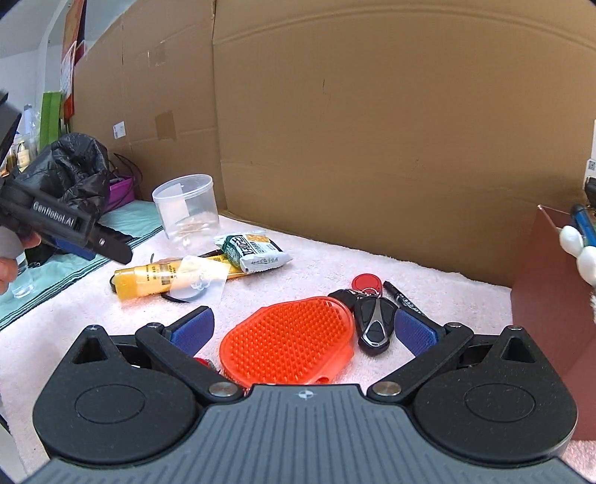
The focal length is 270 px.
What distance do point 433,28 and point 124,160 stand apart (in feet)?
2.469

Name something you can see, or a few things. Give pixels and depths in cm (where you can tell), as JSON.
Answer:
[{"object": "yellow tube", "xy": [157, 279], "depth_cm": 26.5}, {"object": "orange silicone brush", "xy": [287, 343], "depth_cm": 20.1}, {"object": "clear plastic tub", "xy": [186, 207]}, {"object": "green snack packet", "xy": [253, 253], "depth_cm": 29.6}, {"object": "red tag", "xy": [367, 283], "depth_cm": 28.0}, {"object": "brown container", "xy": [551, 309]}]

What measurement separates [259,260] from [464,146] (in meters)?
0.261

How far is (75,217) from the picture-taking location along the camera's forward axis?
0.493 ft

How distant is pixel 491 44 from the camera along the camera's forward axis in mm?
191

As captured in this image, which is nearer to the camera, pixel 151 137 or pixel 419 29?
pixel 419 29

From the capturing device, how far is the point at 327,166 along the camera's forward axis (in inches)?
14.41

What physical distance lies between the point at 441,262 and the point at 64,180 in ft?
2.399

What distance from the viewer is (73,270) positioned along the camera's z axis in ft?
1.042

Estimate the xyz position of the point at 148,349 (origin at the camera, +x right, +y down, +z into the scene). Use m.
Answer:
(-0.047, 0.032, 0.072)

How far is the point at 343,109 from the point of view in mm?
321

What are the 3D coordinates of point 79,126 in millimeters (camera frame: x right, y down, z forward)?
(-849, -451, 749)

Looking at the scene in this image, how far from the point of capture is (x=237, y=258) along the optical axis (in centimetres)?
29.6

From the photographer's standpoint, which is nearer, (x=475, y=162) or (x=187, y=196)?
(x=475, y=162)

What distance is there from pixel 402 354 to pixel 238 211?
0.379 m

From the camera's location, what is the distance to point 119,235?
17.25 inches

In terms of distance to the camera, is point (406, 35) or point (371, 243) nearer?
point (406, 35)

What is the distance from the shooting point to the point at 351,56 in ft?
0.928
